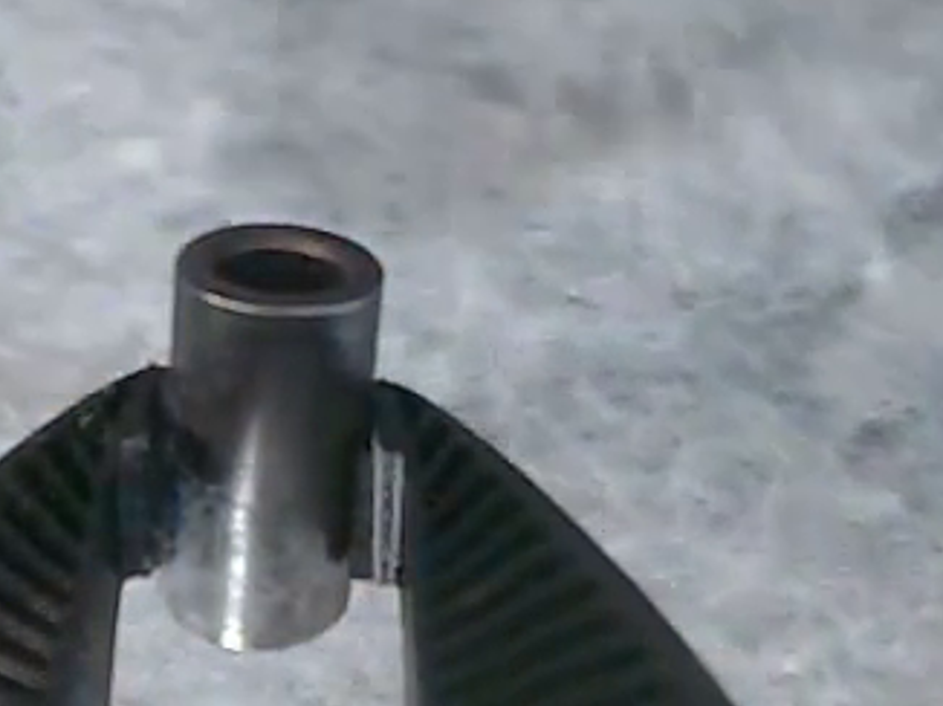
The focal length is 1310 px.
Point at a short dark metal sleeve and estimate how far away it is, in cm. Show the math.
Location: (270, 389)
Edges: (251, 648), (281, 226)
Size in pixels = sqrt((281 - 251)^2 + (648 - 226)^2) = 423 px
Actual size ≈ 3.7 cm
Distance from the camera = focal length * actual size / size in pixels = 1310 * 3.7 / 423 = 11.5 cm
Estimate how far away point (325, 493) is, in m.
0.113
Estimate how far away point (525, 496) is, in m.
0.108
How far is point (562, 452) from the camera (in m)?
0.165
